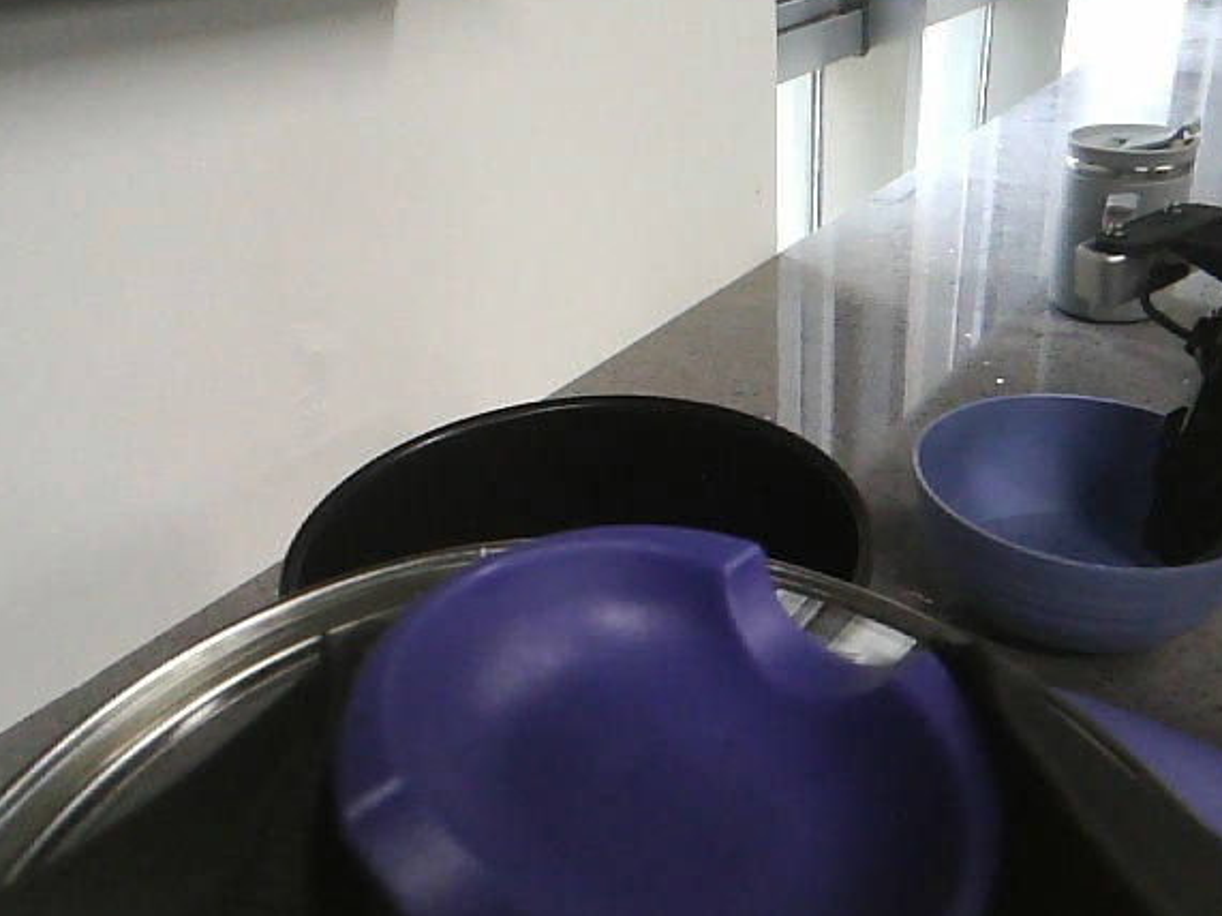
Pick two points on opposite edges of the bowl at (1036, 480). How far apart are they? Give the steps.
Physical size ≈ 13.9 cm
Edges: (954, 411), (1195, 625)
Size in the image = √((1195 − 954)² + (625 − 411)²) = 322 px
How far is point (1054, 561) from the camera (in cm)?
41.0
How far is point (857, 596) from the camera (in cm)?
18.9
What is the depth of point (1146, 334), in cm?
74.5
